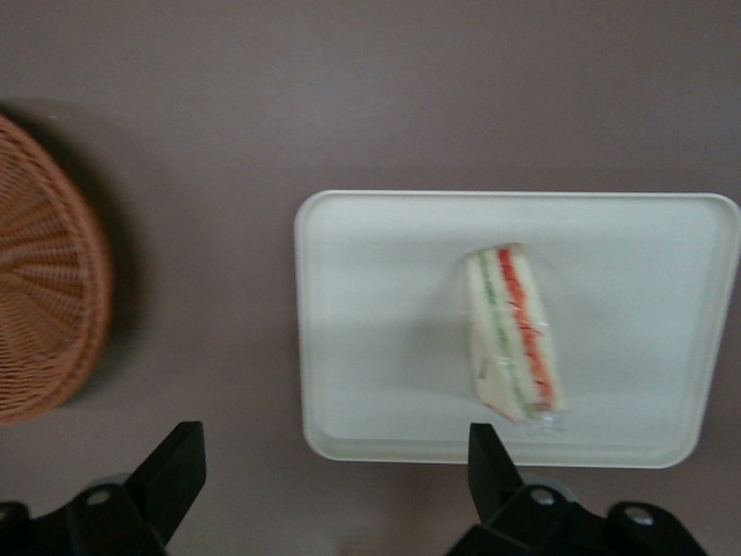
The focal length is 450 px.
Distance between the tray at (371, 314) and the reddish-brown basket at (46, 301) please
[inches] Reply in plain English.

As the crow flies, the tray at (371, 314) to the reddish-brown basket at (46, 301) is 12 in.

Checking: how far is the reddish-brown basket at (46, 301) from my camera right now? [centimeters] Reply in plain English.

The camera sees the reddish-brown basket at (46, 301) at a depth of 42 cm.

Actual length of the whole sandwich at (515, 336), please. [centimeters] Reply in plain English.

The length of the whole sandwich at (515, 336) is about 15 cm.

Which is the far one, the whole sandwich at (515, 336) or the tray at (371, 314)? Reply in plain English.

For the whole sandwich at (515, 336) versus the tray at (371, 314), the deeper object is the tray.

